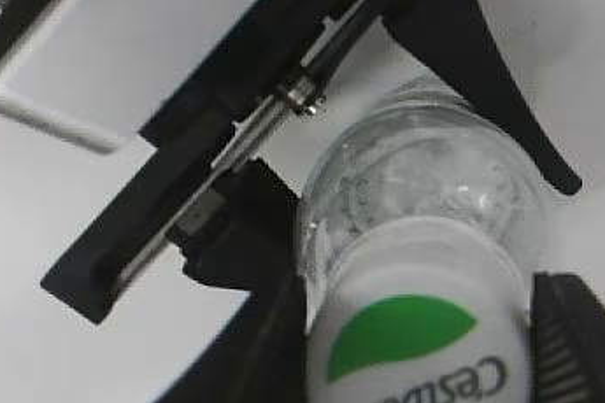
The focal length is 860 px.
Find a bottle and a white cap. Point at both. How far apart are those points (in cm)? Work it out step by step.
Bottle: pixel (388, 183), depth ≈ 15.9 cm
White cap: pixel (419, 358), depth ≈ 10.2 cm
Difference in the image plane ≈ 2.0 cm
Depth difference = 15.9 − 10.2 = 5.7 cm
Total distance = √(difference in the image plane² + depth difference²) = √(2.0² + 5.7²) = 6.0 cm
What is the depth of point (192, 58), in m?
0.13
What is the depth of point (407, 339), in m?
0.10
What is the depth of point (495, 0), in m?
0.27
